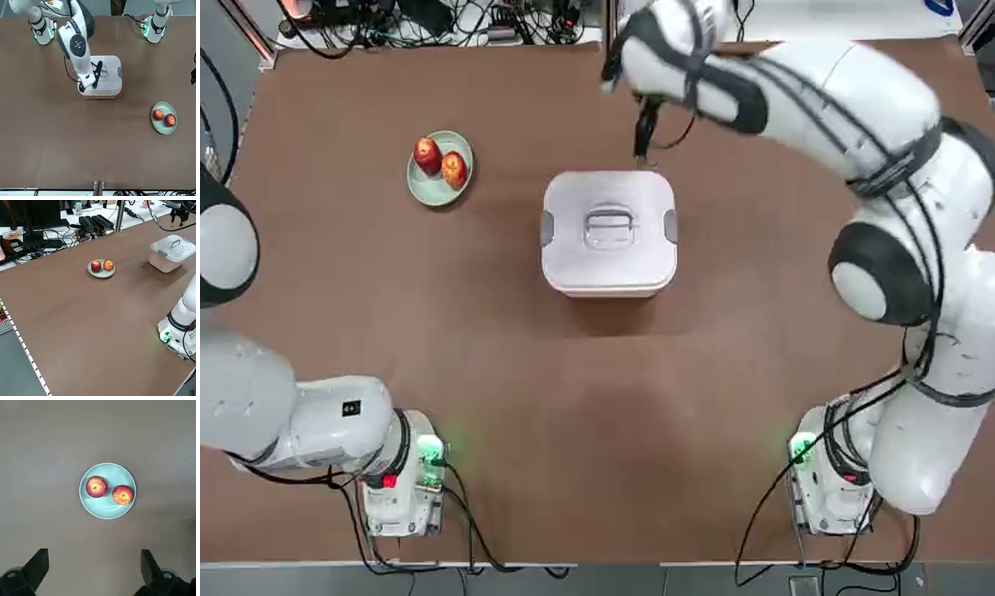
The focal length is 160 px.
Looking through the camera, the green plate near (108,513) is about 58.1 cm away.
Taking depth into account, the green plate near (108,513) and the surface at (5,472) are 41.8 cm apart.
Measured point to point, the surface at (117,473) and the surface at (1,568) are 61.2 cm apart.
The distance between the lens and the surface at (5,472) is 61.4 cm.
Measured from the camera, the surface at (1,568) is 66.2 cm away.
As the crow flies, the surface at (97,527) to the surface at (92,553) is 10.8 cm.
